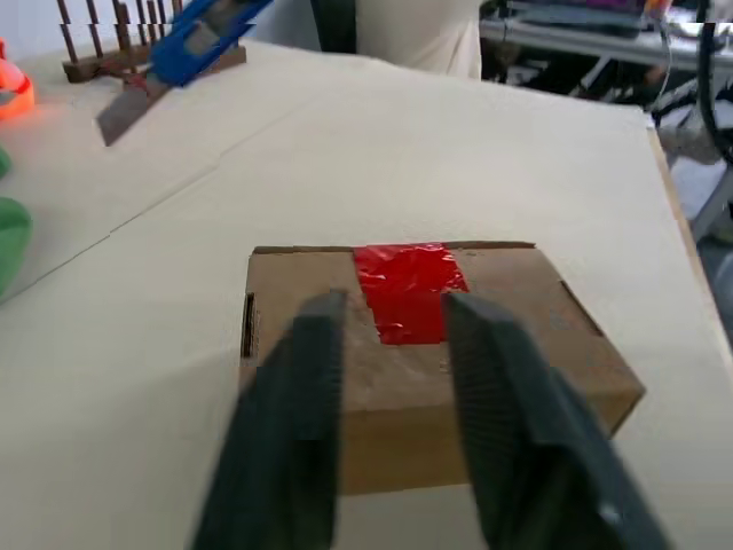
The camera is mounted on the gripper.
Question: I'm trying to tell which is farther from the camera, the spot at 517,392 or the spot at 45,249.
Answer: The spot at 45,249

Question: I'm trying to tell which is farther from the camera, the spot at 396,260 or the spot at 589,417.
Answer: The spot at 396,260

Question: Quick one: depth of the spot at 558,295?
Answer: 185 millimeters

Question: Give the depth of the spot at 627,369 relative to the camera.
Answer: 156 millimeters

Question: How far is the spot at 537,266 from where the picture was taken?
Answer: 200 millimeters

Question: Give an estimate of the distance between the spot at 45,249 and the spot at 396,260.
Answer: 237 millimeters

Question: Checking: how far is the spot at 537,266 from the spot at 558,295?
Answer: 19 millimeters

